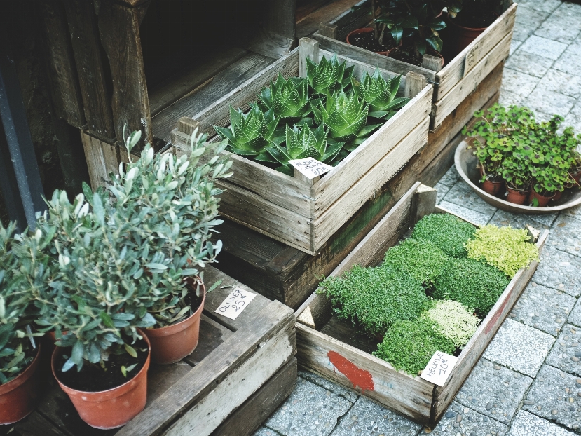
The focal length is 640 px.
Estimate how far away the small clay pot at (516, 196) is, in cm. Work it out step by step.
Opposite edges: (506, 186), (528, 193)
Real size ≈ 15.3 cm
Size in the image = √((528 − 506)² + (193 − 186)²) = 23 px
Distance = focal length × real size / size in the image = 640 × 15.3 / 23 = 425.7 cm
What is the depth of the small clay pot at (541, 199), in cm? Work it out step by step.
Opposite edges: (530, 190), (553, 196)
Real size ≈ 15.9 cm
Size in the image = √((553 − 530)² + (196 − 190)²) = 24 px
Distance = focal length × real size / size in the image = 640 × 15.9 / 24 = 424.0 cm
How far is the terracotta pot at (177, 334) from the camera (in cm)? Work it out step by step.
Opposite edges: (198, 278), (151, 361)
Real size ≈ 39.5 cm
Size in the image = √((198 − 151)² + (361 − 278)²) = 95 px
Distance = focal length × real size / size in the image = 640 × 39.5 / 95 = 266.1 cm
